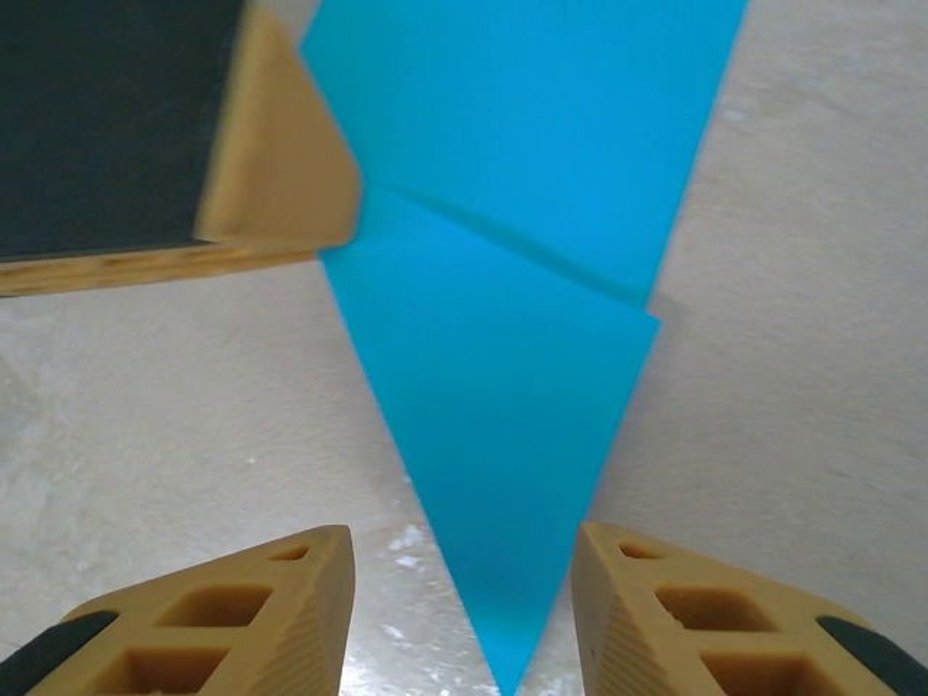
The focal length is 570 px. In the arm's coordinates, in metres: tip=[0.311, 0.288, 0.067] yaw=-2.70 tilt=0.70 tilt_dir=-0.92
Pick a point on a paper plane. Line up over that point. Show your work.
Paper plane: pixel (508, 363)
Where the gripper would land: (500, 524)
Error right in the image: about 0.003 m
Error up in the image: about 0.039 m
Image right, in the arm's axes = (cos(yaw), sin(yaw)) = (cos(-2.70), sin(-2.70)) = (-0.904, -0.427)
Image up, in the arm's axes = (-sin(yaw), cos(yaw)) = (0.427, -0.904)
Move = error right * image right + error up * image up = 0.003 * (-0.904, -0.427) + 0.039 * (0.427, -0.904) = (0.014, -0.037) m
Goal = tip + move = (0.311, 0.288) + (0.014, -0.037) = (0.325, 0.251) m
Distance to move = sqrt(0.014^2 + (-0.037)^2) = 0.040 m
Already lined up (within 0.02 m)? 0.040 >= 0.02, so no
